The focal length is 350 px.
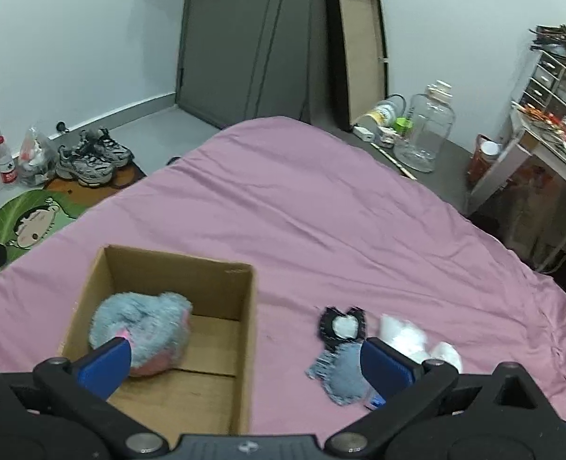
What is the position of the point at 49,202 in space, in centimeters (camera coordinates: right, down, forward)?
(-79.4, -11.1, 100.8)

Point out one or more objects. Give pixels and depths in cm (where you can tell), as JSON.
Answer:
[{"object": "open cardboard box", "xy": [176, 258], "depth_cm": 31.6}, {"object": "pink bedspread", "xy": [321, 207], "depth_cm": 55.8}, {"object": "glass jar", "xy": [425, 131]}, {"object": "desk", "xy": [556, 160]}, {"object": "green mat", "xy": [35, 221], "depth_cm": 93.9}]

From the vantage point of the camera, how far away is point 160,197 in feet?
1.628

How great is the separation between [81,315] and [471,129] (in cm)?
115.6

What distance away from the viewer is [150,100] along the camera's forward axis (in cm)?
151.3

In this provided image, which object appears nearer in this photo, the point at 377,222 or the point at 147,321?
the point at 147,321

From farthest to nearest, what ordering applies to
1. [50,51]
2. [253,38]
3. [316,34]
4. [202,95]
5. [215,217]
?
[202,95], [253,38], [50,51], [316,34], [215,217]

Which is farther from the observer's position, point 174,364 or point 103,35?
point 103,35

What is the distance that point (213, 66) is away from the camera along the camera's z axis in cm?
145.3

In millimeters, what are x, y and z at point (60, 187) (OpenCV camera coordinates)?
(-789, -169, 1067)

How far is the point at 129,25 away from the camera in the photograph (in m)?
1.175

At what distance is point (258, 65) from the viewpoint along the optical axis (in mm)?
1328

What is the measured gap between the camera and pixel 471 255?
555 mm

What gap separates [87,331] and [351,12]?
3.152 feet

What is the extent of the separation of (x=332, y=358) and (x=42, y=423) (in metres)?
0.333

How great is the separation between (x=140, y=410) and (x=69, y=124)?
1.336m

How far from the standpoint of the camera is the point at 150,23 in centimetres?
125.3

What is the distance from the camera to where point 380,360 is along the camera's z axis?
0.377 ft
